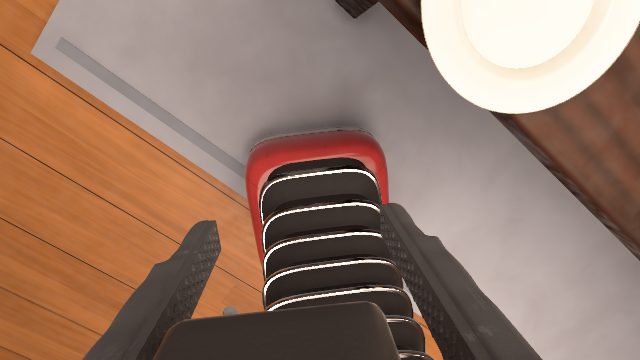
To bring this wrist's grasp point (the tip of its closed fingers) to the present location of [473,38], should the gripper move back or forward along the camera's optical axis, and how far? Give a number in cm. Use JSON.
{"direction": "forward", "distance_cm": 21.1}

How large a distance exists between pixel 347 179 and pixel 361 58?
17.49 inches

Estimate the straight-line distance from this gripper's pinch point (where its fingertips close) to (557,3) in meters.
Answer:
0.41

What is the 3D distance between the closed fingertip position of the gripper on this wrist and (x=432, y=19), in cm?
30.1

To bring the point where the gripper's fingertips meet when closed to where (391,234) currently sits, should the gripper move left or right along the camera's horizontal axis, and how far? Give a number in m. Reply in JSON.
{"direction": "right", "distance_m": 0.041}

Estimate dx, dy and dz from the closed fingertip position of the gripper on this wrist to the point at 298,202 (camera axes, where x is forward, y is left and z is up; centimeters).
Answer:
(73.3, 4.9, -3.8)

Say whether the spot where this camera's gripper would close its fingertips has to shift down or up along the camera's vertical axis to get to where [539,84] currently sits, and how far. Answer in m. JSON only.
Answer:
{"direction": "up", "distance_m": 0.136}

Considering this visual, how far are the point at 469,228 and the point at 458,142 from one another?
14.67 inches

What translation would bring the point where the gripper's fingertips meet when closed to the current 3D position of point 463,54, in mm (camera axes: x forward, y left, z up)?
(204, -171, 165)

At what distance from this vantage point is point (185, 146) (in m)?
1.15

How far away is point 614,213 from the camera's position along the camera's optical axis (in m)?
0.48

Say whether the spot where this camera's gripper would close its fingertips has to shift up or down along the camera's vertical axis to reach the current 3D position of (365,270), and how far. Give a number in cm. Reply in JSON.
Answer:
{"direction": "down", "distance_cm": 18.4}

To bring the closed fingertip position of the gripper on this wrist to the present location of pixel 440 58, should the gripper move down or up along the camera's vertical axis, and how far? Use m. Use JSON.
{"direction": "up", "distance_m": 0.159}

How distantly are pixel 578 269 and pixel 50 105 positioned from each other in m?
2.17

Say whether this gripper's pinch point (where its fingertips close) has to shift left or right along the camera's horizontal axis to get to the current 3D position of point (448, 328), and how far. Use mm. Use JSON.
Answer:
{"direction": "right", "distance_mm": 45}

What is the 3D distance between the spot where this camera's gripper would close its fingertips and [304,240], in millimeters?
667

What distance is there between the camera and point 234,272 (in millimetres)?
1349

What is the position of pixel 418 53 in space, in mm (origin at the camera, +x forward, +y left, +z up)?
(1110, -331, 426)

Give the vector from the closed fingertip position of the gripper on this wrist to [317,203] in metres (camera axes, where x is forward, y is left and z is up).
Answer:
(0.714, -0.003, -0.039)

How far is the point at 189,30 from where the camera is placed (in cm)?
103.0
